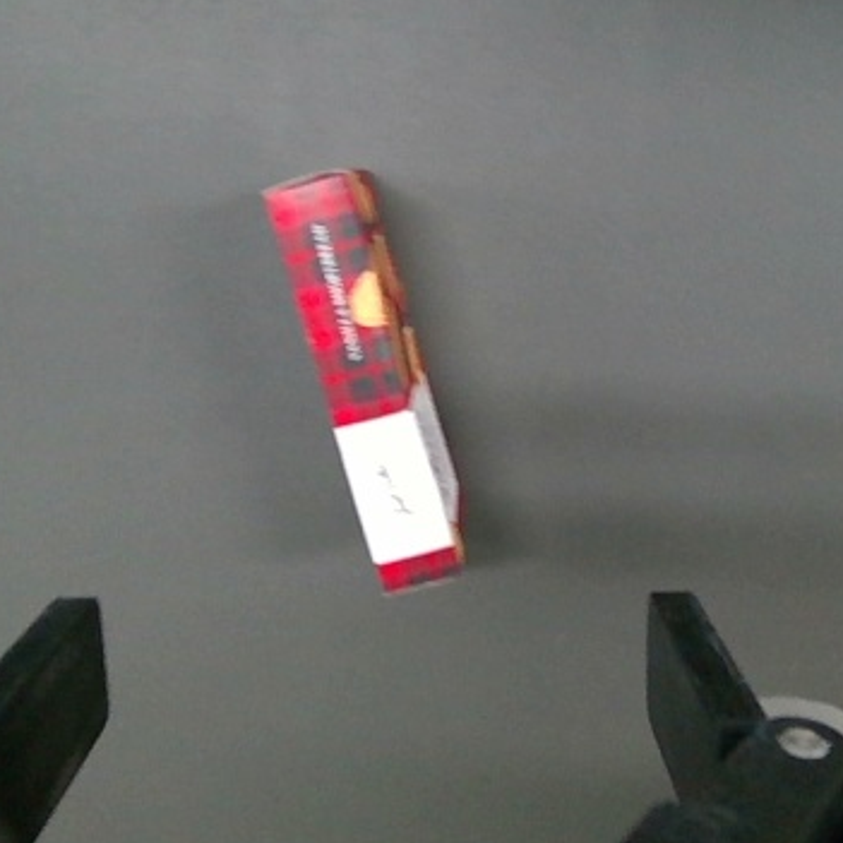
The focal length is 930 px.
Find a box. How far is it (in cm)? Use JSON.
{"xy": [351, 301], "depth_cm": 45.3}
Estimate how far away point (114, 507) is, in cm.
57.5
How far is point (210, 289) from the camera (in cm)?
55.6
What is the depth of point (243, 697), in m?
0.590
